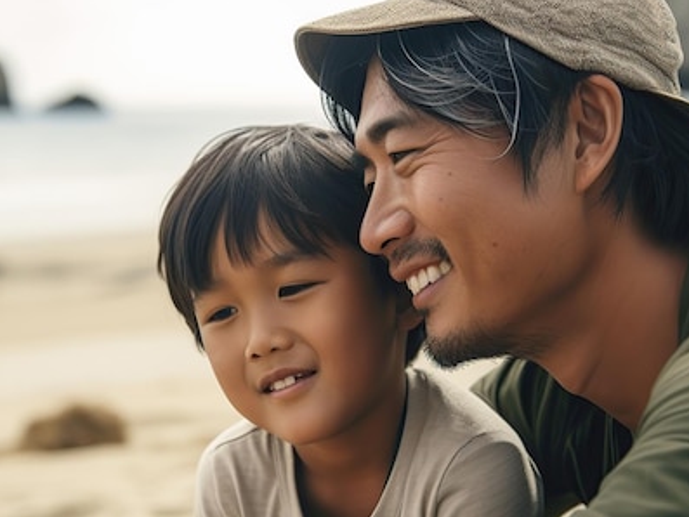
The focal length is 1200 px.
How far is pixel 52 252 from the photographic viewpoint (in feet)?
43.6

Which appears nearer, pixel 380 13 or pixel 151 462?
pixel 380 13

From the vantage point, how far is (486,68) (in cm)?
216

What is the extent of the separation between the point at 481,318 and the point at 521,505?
36cm

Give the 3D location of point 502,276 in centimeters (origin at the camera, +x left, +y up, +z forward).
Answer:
(-28, -3, 214)

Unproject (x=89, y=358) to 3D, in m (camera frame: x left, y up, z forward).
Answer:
(1.76, -0.69, 8.25)

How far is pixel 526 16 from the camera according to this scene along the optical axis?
2.14 metres

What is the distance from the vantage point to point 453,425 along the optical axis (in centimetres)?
232

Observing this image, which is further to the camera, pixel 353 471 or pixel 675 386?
pixel 353 471

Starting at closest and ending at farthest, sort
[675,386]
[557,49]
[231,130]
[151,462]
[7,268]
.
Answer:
[675,386] → [557,49] → [231,130] → [151,462] → [7,268]

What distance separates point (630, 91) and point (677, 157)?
0.18 metres

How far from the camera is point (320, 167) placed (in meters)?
2.41

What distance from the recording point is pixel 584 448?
2572mm

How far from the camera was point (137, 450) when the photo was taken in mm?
5609

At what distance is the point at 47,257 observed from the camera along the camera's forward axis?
1289 centimetres

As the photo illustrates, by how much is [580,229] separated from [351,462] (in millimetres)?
646

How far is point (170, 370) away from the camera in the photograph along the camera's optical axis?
24.9 ft

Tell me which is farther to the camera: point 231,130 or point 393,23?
point 231,130

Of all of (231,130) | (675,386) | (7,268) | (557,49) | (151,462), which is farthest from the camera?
(7,268)

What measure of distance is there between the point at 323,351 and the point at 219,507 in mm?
465

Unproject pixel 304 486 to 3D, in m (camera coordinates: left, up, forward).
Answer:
(0.08, -0.47, 2.43)

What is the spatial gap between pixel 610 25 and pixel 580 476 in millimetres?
980

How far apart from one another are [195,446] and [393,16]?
12.7 ft
